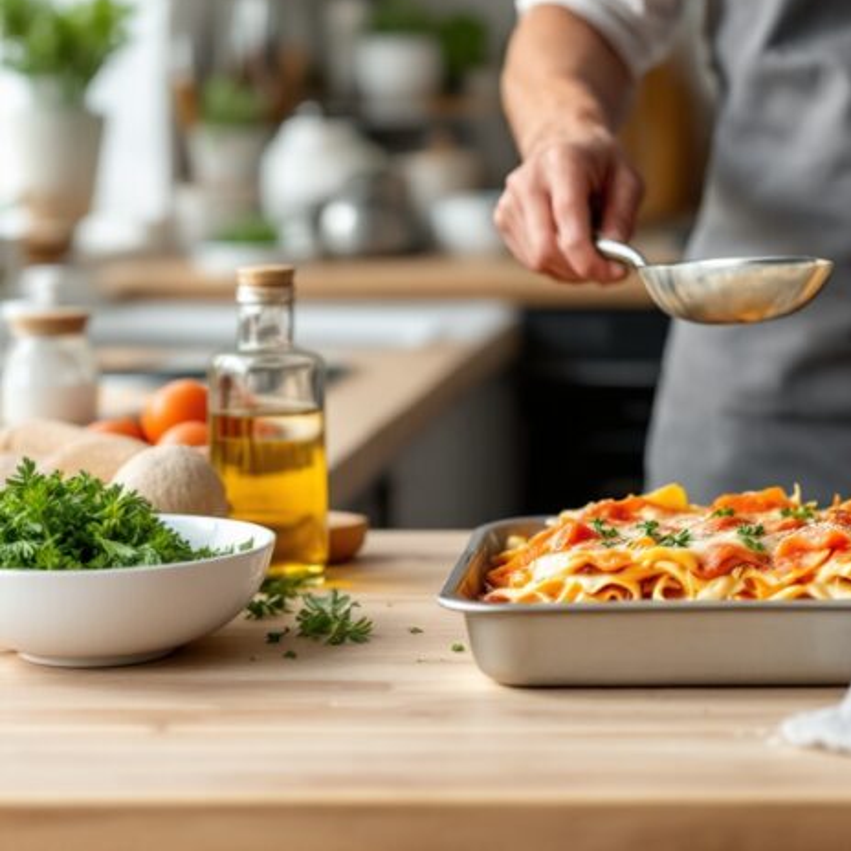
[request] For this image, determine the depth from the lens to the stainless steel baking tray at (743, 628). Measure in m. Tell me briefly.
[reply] Looks like 1.55m.
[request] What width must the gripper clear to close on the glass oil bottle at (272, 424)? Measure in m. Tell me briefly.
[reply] Just about 0.07m.
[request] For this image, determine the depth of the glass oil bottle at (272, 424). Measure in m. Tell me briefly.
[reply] The depth is 1.84m.
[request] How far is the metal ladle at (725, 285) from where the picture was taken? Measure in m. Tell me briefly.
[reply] It's roughly 1.85m from the lens.
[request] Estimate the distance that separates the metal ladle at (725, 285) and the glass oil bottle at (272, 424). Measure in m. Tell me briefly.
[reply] ~0.29m
